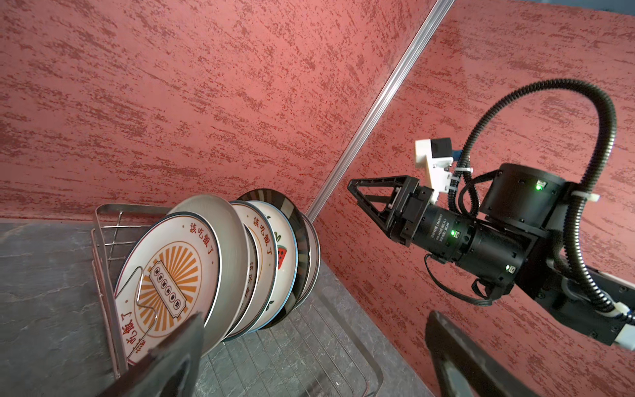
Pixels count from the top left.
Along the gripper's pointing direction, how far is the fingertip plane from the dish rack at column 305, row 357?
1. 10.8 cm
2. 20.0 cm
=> 2.
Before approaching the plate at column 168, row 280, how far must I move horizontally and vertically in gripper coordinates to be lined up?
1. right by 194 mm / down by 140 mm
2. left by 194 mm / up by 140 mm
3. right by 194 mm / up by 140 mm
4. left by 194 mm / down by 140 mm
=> 4.
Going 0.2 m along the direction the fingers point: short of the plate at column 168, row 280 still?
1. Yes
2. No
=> 2.
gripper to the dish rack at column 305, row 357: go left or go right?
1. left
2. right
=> 1.
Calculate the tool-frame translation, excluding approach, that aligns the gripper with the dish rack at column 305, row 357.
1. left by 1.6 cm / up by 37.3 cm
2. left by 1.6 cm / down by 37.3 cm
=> 2.
